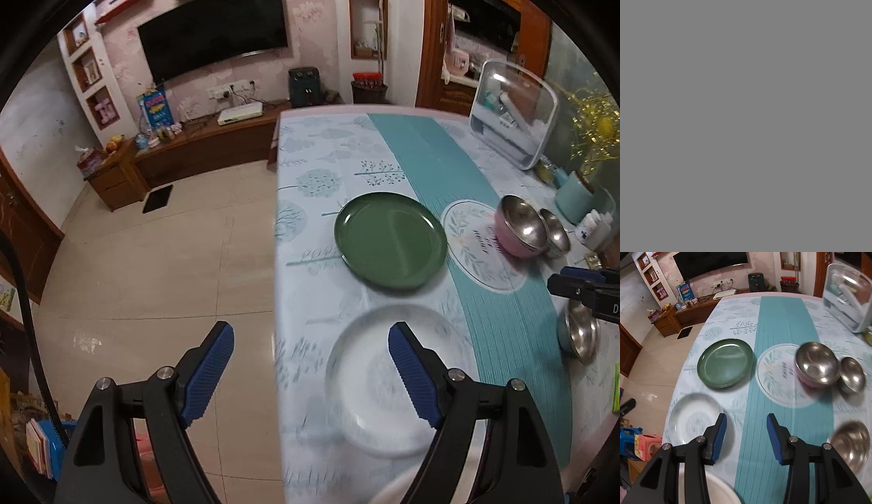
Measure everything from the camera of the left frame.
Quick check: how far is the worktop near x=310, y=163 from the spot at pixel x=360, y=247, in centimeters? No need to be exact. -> It's about 23 cm.
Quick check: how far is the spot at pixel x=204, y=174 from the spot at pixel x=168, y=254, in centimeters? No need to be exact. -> It's about 76 cm.
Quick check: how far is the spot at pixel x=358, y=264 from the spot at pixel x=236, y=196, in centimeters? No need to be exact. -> It's about 139 cm.
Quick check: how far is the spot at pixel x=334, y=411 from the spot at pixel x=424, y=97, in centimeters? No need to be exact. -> It's about 168 cm.
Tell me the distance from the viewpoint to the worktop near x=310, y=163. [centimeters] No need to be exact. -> The worktop near x=310, y=163 sits about 46 cm away.
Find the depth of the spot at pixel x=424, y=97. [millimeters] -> 1138 mm, roughly.
